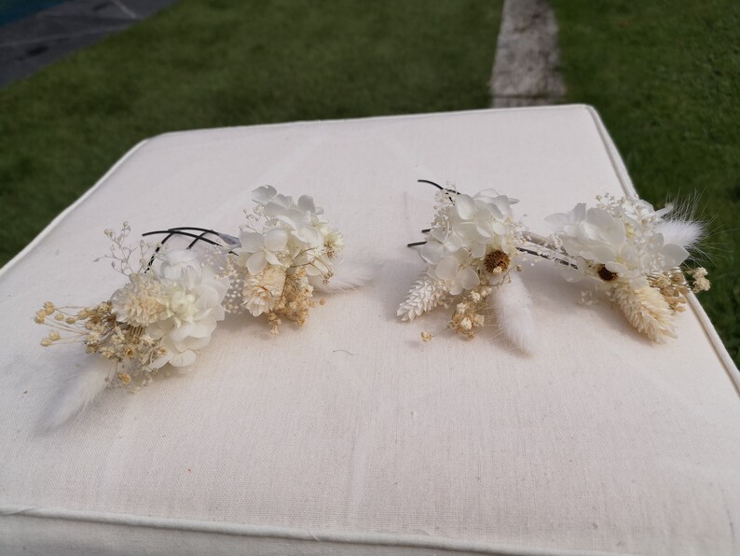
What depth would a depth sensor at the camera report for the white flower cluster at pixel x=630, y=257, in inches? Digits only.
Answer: 13.3
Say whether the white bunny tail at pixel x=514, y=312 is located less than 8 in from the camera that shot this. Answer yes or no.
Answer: No
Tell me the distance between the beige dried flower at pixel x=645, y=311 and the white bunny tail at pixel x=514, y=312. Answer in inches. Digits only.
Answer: 2.2
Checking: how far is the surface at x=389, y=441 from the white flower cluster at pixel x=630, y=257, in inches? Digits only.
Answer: 5.2
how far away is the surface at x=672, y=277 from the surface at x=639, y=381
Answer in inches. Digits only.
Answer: 2.3
